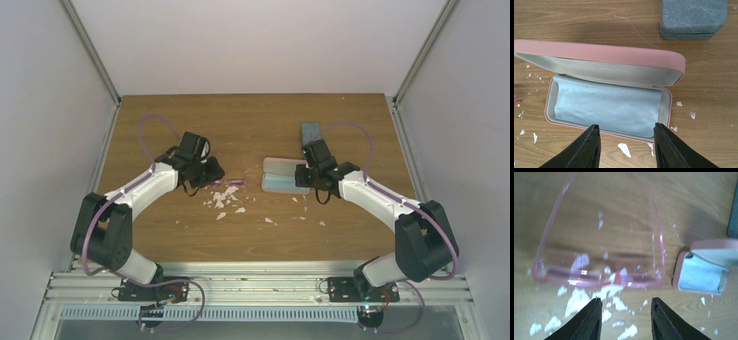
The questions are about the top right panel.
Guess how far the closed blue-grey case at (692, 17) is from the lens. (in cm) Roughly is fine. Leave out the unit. 15
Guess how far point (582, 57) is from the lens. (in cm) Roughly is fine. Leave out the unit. 11
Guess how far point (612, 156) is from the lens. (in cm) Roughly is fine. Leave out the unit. 18
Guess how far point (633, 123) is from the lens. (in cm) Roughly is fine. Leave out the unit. 17
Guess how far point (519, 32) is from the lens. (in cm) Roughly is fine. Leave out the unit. 23
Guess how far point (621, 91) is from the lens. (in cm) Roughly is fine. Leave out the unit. 18
